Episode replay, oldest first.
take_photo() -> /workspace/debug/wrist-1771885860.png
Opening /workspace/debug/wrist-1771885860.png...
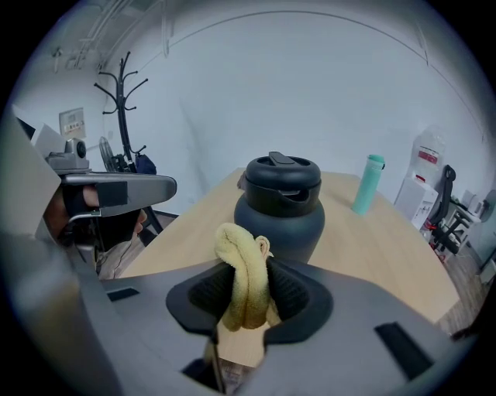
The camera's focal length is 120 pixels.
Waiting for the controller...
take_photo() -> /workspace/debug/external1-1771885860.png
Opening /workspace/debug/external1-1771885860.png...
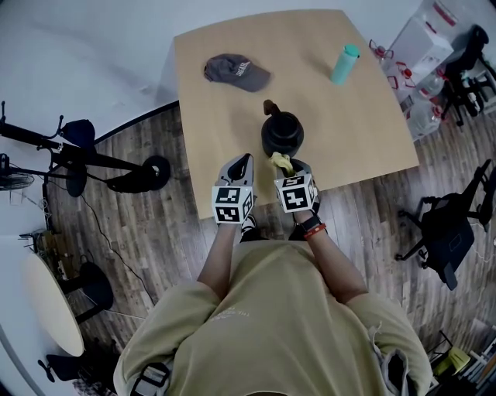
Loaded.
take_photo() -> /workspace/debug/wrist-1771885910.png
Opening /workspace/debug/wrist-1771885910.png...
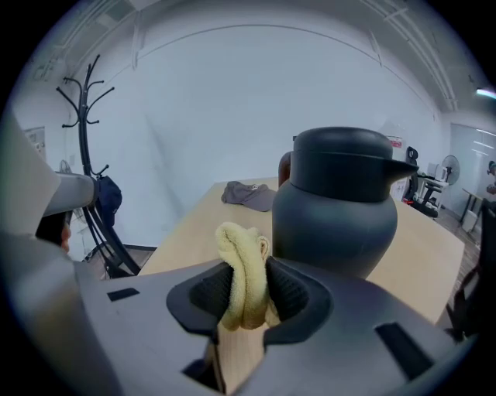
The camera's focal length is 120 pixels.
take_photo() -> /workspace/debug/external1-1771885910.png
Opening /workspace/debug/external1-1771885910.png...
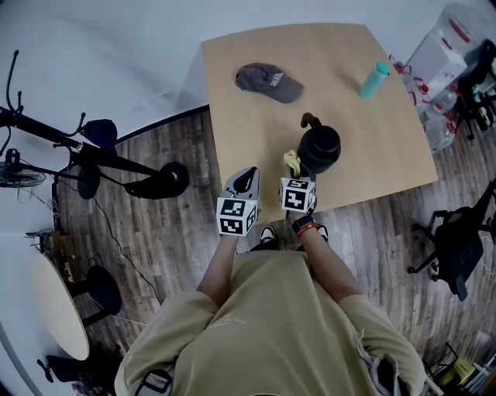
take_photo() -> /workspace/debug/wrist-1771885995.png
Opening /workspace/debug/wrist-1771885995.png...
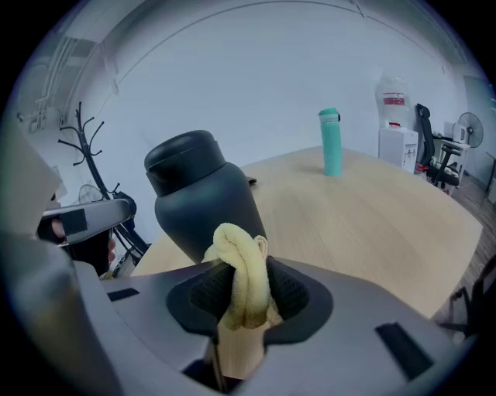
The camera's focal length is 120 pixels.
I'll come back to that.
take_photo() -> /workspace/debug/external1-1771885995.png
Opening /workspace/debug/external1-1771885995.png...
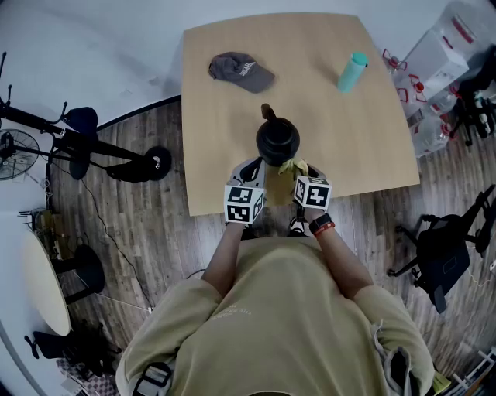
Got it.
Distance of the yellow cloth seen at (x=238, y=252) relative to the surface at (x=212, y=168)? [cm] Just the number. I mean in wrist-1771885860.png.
112.2
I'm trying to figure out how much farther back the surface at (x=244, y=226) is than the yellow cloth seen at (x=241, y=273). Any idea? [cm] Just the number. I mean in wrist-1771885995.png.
5.1
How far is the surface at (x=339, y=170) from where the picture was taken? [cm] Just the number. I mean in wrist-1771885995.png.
34.8
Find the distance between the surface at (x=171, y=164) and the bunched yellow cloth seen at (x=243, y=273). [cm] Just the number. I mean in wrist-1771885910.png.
106.6
